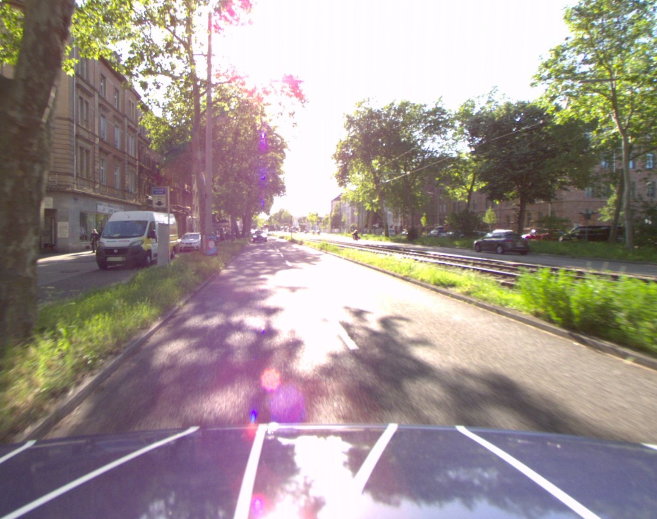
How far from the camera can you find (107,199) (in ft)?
94.1

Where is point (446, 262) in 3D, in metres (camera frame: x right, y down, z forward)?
(5.39, 0.07, 19.91)

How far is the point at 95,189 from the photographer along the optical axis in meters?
26.4

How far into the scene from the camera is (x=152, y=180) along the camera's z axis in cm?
4232

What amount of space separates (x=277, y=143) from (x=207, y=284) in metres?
35.3

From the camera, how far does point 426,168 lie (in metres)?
45.6

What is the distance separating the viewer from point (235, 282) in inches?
468

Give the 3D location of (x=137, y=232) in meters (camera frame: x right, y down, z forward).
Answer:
(-8.46, -1.16, 15.68)

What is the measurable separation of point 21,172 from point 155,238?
12.3 m

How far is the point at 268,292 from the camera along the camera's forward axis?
992cm

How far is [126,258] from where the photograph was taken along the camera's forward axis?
13733mm

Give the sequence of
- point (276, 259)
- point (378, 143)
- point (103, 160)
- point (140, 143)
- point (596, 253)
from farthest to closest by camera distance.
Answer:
point (378, 143), point (140, 143), point (103, 160), point (596, 253), point (276, 259)

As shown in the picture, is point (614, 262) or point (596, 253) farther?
point (596, 253)

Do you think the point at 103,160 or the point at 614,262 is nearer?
the point at 614,262

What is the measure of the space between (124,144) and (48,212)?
12.9m

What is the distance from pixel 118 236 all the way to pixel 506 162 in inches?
1302

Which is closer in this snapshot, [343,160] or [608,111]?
[608,111]

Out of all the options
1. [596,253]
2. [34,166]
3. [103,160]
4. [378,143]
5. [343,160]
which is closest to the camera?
[34,166]

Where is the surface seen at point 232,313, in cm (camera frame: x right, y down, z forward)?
(-200, 108, 766)

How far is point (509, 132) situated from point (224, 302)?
122ft

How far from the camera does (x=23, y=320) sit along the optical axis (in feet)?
11.5

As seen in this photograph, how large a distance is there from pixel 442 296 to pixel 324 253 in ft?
49.3

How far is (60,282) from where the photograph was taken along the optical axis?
36.4ft
